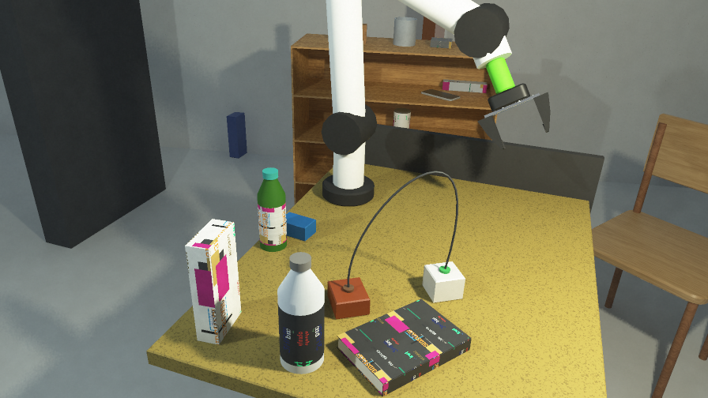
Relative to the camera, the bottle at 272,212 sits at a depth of 41 inches.
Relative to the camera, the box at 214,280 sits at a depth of 31 inches.
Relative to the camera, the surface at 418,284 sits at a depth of 39 inches.
